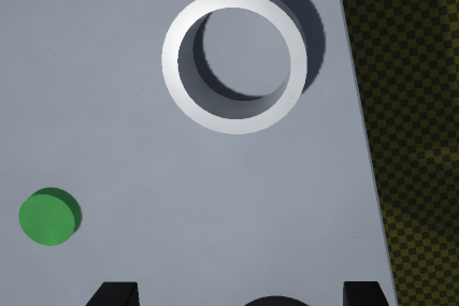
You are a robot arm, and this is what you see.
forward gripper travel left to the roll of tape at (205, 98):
271 millimeters
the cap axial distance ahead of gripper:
286 millimeters
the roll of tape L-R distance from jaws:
52 millimeters left
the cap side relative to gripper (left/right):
Left
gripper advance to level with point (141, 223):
297 millimeters
